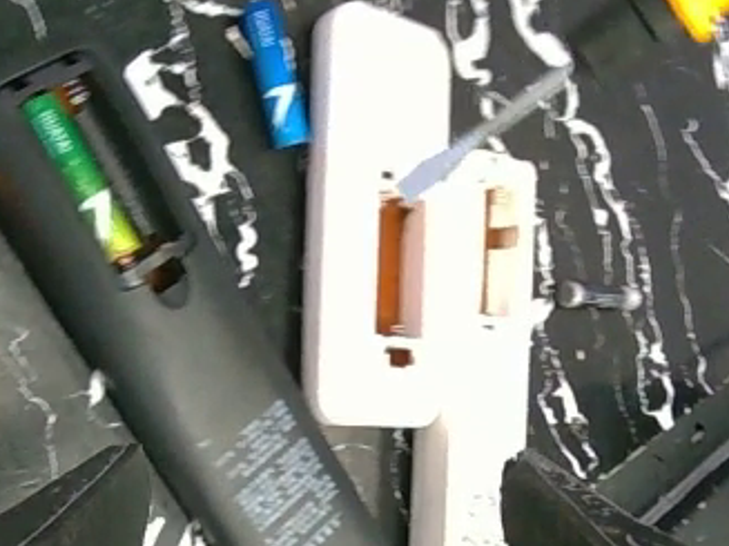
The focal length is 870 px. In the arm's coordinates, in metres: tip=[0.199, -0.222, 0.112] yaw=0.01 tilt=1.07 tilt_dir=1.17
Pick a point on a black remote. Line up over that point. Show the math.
Black remote: at (199, 408)
Where the gripper would land: (91, 442)
Error right in the image ~ 0.022 m
Error up in the image ~ 0.010 m
Image right, in the arm's axes = (cos(yaw), sin(yaw)) = (cos(0.01), sin(0.01)) = (1.000, 0.010)
Image up, in the arm's axes = (-sin(yaw), cos(yaw)) = (-0.010, 1.000)
Move = error right * image right + error up * image up = 0.022 * (1.000, 0.010) + 0.010 * (-0.010, 1.000) = (0.022, 0.010) m
Goal = tip + move = (0.199, -0.222) + (0.022, 0.010) = (0.221, -0.212) m
Distance to move = sqrt(0.022**2 + 0.010**2) = 0.024 m
Lined up to begin with (within 0.02 m)? 0.024 >= 0.02, so no
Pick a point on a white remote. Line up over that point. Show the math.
White remote: at (377, 145)
Where the gripper would land: (91, 442)
Error right in the image ~ 0.079 m
Error up in the image ~ 0.091 m
Image right, in the arm's axes = (cos(yaw), sin(yaw)) = (cos(0.01), sin(0.01)) = (1.000, 0.010)
Image up, in the arm's axes = (-sin(yaw), cos(yaw)) = (-0.010, 1.000)
Move = error right * image right + error up * image up = 0.079 * (1.000, 0.010) + 0.091 * (-0.010, 1.000) = (0.078, 0.092) m
Goal = tip + move = (0.199, -0.222) + (0.078, 0.092) = (0.277, -0.130) m
Distance to move = sqrt(0.078**2 + 0.092**2) = 0.121 m
Lined up to begin with (within 0.02 m)? 0.121 >= 0.02, so no
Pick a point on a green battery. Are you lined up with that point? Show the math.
Green battery: at (90, 183)
Where the gripper would land: (91, 442)
Error right in the image ~ -0.011 m
Error up in the image ~ 0.064 m
Image right, in the arm's axes = (cos(yaw), sin(yaw)) = (cos(0.01), sin(0.01)) = (1.000, 0.010)
Image up, in the arm's axes = (-sin(yaw), cos(yaw)) = (-0.010, 1.000)
Move = error right * image right + error up * image up = -0.011 * (1.000, 0.010) + 0.064 * (-0.010, 1.000) = (-0.012, 0.064) m
Goal = tip + move = (0.199, -0.222) + (-0.012, 0.064) = (0.187, -0.158) m
Distance to move = sqrt((-0.012)**2 + 0.064**2) = 0.065 m
Lined up (within 0.02 m)? 0.065 >= 0.02, so no
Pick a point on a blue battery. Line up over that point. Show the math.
Blue battery: at (270, 43)
Where the gripper would land: (91, 442)
Error right in the image ~ 0.046 m
Error up in the image ~ 0.119 m
Image right, in the arm's axes = (cos(yaw), sin(yaw)) = (cos(0.01), sin(0.01)) = (1.000, 0.010)
Image up, in the arm's axes = (-sin(yaw), cos(yaw)) = (-0.010, 1.000)
Move = error right * image right + error up * image up = 0.046 * (1.000, 0.010) + 0.119 * (-0.010, 1.000) = (0.045, 0.119) m
Goal = tip + move = (0.199, -0.222) + (0.045, 0.119) = (0.244, -0.103) m
Distance to move = sqrt(0.045**2 + 0.119**2) = 0.127 m
Lined up to begin with (within 0.02 m)? 0.127 >= 0.02, so no
